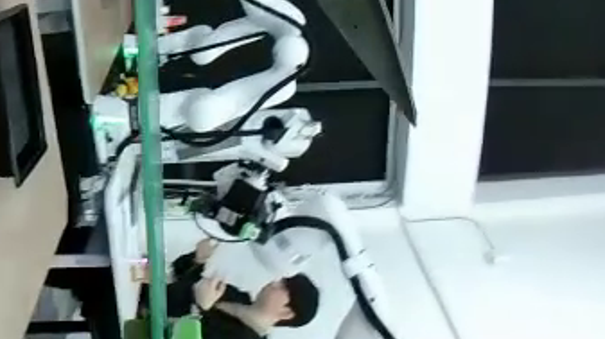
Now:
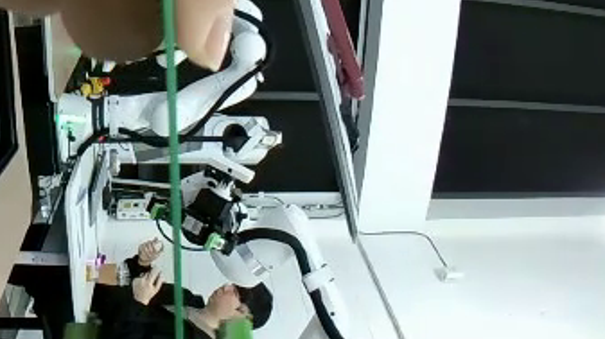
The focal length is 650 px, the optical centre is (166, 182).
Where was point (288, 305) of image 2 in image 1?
[332, 295]
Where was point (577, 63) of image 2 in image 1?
out of view
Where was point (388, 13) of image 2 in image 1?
out of view
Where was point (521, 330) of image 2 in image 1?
[572, 310]
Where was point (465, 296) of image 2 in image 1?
[515, 278]
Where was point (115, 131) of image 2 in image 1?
[153, 130]
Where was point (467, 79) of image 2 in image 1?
[506, 59]
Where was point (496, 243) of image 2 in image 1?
[543, 222]
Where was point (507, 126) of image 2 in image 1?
[547, 103]
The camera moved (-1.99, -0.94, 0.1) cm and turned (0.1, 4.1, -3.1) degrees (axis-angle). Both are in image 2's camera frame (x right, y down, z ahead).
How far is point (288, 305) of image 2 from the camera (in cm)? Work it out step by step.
Same point in image 1: (332, 295)
Lens distortion: too large to triangulate
Depth by eye ≈ 438.2 cm
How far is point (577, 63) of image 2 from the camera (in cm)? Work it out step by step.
Same point in image 1: out of view, so can't triangulate
Depth by eye ≈ 472.5 cm
